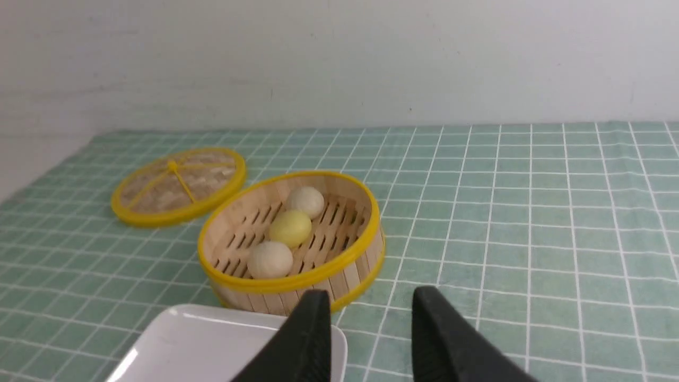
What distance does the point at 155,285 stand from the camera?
2.060 feet

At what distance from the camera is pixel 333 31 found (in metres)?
0.804

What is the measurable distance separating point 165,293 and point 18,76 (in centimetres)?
80.8

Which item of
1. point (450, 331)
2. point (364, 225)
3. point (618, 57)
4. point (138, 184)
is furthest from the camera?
point (138, 184)

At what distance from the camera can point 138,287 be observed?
629mm

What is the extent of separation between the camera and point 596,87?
734 mm

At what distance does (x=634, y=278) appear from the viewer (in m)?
0.499

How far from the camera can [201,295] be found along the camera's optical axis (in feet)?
1.955

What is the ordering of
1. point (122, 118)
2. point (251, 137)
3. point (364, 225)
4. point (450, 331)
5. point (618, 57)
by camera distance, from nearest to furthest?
1. point (450, 331)
2. point (364, 225)
3. point (618, 57)
4. point (251, 137)
5. point (122, 118)

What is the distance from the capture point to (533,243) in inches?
22.29

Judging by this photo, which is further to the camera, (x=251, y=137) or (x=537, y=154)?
(x=251, y=137)

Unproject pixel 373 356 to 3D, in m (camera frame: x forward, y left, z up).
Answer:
(0.477, -0.024, -0.155)

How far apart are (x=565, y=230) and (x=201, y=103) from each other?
73.2 cm

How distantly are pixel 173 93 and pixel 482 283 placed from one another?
0.751 meters

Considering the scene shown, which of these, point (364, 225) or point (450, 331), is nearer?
point (450, 331)

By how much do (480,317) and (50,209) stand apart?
0.758m

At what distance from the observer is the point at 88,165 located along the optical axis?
97.9cm

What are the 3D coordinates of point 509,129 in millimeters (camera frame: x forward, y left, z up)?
(795, -263, 117)

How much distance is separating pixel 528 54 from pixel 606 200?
26.1cm

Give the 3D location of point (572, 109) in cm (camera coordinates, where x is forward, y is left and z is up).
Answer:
(76.6, -35.3, 14.3)

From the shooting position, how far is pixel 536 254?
1.807 feet

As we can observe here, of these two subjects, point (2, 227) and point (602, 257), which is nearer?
point (602, 257)

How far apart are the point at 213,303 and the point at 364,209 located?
221mm
